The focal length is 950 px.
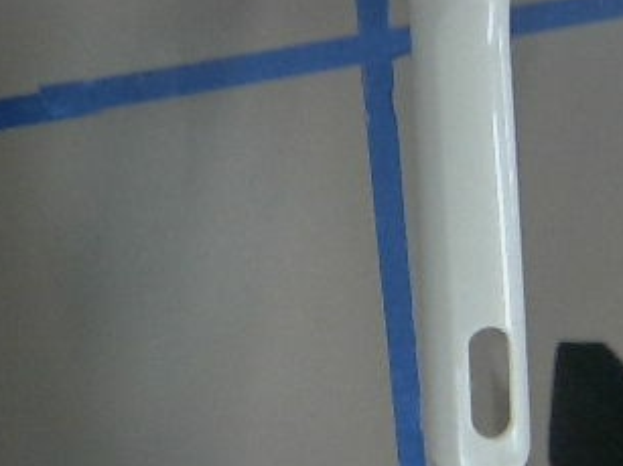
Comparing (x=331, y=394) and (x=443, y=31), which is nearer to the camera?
(x=443, y=31)

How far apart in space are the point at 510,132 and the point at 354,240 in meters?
0.085

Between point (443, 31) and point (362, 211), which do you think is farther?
point (362, 211)

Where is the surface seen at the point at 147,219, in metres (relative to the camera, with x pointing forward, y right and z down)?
(0.299, -0.052, -0.004)

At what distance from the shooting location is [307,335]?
1.081ft

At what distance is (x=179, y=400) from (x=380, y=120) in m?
0.117

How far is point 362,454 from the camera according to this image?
355mm

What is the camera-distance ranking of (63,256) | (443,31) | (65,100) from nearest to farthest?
(443,31) → (65,100) → (63,256)

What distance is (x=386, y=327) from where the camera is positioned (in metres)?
0.335

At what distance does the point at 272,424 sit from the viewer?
34.1 cm

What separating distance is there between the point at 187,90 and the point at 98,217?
0.050 metres

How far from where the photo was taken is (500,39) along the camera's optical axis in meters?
0.238

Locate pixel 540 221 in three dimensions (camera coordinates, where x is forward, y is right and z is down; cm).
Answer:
(33.0, 7.6, -0.4)

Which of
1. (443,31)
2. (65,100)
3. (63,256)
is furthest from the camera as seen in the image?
(63,256)

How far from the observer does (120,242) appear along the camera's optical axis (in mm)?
301

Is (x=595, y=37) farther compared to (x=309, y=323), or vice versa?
(x=309, y=323)

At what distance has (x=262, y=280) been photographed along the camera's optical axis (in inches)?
12.49

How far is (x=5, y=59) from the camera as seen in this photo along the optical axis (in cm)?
26.9

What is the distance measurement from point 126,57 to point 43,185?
48 millimetres

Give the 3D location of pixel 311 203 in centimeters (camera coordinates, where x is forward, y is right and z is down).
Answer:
(31.0, 0.0, -1.0)

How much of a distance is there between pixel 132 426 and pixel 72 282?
5.9 cm

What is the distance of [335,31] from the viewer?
0.288 meters
